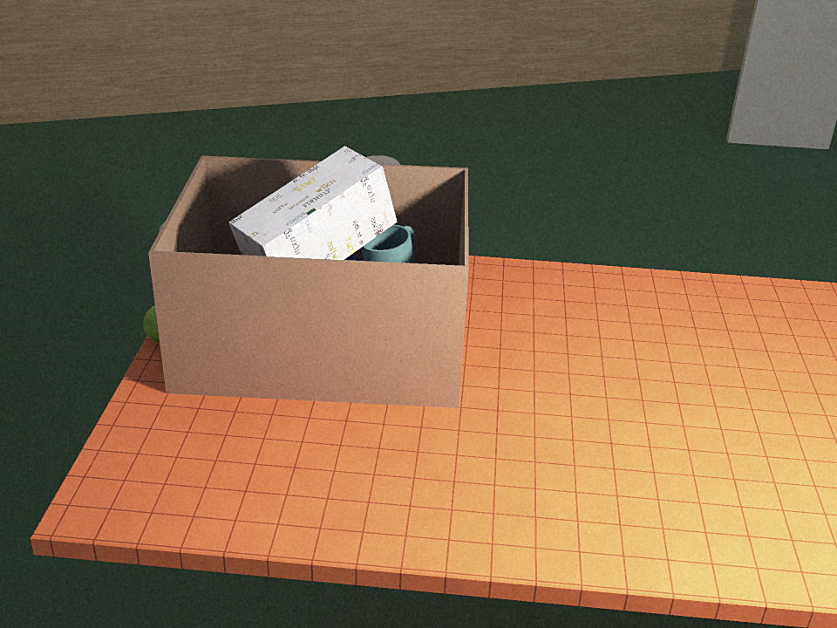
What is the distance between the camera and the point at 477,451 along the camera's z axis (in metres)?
1.29

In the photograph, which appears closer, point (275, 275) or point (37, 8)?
point (275, 275)

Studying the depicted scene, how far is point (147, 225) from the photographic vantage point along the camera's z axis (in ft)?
10.87

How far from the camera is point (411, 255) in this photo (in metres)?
1.39

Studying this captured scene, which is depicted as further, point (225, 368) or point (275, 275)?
point (225, 368)

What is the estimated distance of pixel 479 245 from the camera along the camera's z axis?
128.90 inches

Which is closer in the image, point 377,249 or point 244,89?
point 377,249

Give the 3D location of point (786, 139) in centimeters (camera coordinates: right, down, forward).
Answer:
(148.3, -70.4, 404.3)

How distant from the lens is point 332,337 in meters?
1.31

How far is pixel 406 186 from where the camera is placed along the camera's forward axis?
1.51 meters

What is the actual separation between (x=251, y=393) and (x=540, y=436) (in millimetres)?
393

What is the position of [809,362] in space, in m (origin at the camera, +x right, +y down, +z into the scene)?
(0.579, 0.072, 1.488)

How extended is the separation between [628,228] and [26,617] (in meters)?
2.26

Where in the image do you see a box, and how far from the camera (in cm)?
[320, 212], 129.3 cm

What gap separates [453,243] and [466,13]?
2989 millimetres

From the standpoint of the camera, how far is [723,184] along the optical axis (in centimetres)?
373.9

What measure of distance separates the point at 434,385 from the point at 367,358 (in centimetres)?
9.8

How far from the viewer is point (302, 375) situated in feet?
4.42
